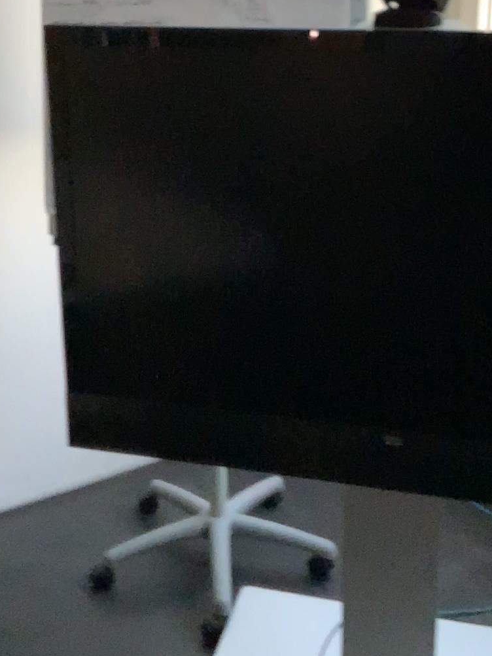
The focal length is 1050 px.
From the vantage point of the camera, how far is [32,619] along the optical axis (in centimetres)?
253

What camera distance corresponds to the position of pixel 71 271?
2.01m

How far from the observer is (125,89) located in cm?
184

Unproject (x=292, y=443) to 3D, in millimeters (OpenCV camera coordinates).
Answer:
(86, 212, 2001)

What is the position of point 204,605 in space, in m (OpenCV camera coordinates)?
(-0.10, 0.65, 2.58)

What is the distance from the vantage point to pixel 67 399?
6.99ft

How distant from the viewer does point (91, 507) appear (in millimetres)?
2950

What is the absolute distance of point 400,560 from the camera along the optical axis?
2070mm

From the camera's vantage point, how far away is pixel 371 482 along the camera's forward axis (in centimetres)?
200

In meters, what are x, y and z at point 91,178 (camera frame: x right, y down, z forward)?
(-0.28, -0.27, 1.92)

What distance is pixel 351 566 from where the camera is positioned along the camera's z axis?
212 centimetres

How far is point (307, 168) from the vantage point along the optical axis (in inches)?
71.3
